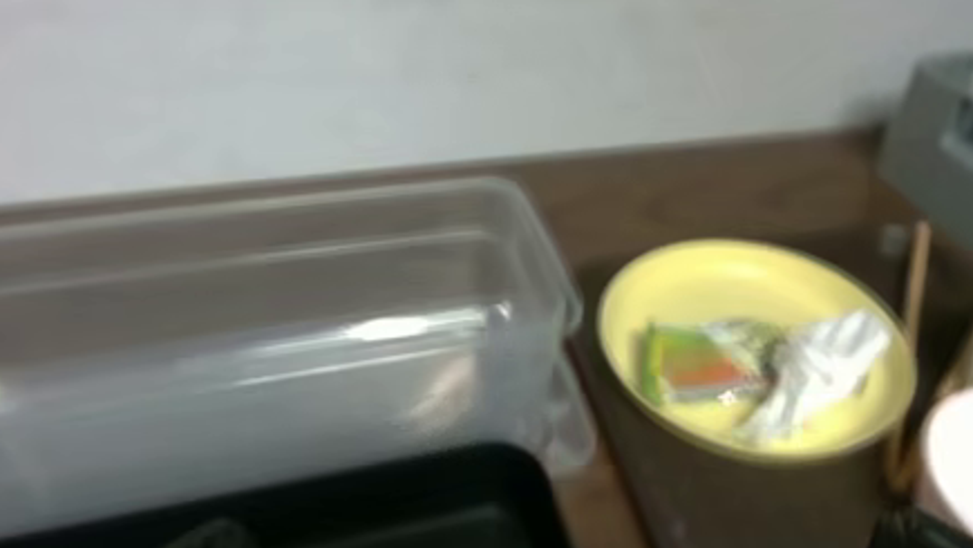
<question>How wide should I open the fingers to get around the yellow plate (inches)? A rough figure will do. Leave out the unit.</question>
<answer>7</answer>
